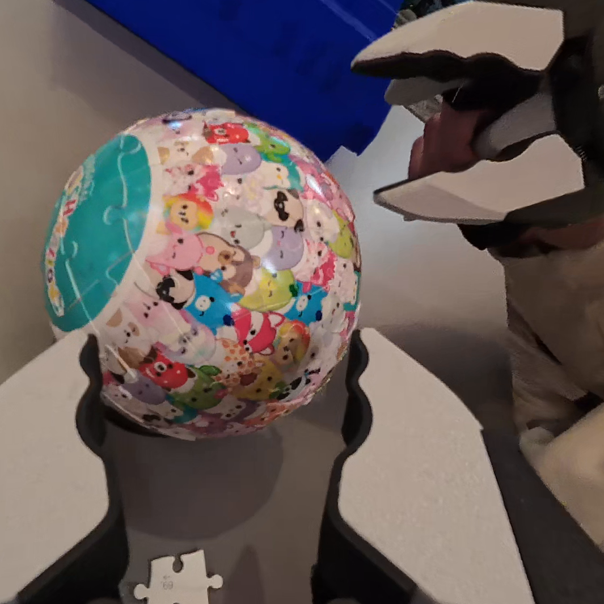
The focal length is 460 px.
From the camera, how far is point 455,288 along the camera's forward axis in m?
0.475

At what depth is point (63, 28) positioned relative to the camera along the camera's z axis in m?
0.343

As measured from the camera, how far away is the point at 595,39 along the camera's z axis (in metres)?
0.234

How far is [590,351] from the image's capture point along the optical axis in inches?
15.21

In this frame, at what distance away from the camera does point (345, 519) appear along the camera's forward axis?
2.70 inches

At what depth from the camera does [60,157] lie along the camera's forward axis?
27.5 cm

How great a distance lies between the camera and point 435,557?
0.065 metres

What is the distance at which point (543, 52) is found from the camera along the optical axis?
22.9cm
